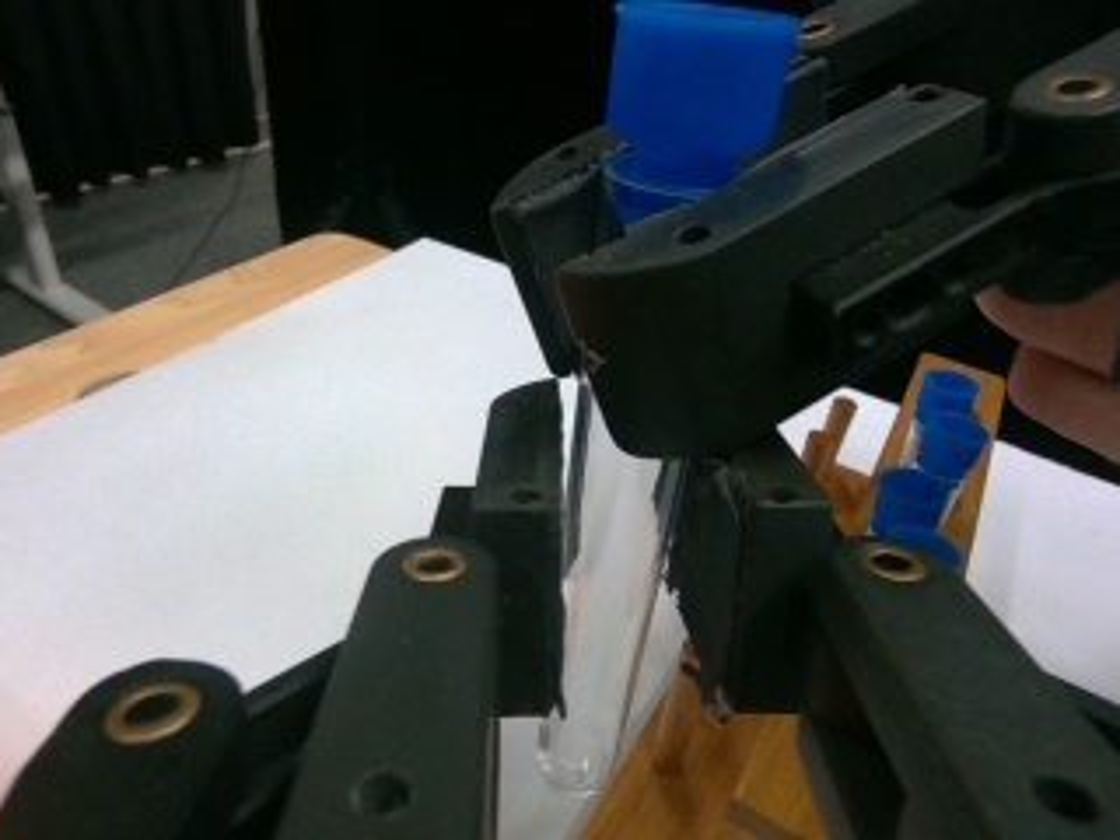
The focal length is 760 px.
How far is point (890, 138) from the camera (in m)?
0.069
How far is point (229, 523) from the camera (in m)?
0.324
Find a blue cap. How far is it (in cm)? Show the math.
Pixel: (701, 57)
Edge pixels: (609, 89), (777, 106)
Apparent span = √((777 - 609)² + (106 - 89)²) = 169 px
True span ≈ 1.5 cm
Depth = focal length · true span / apparent span = 760 · 1.5 / 169 = 6.7 cm
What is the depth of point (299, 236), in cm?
149.6
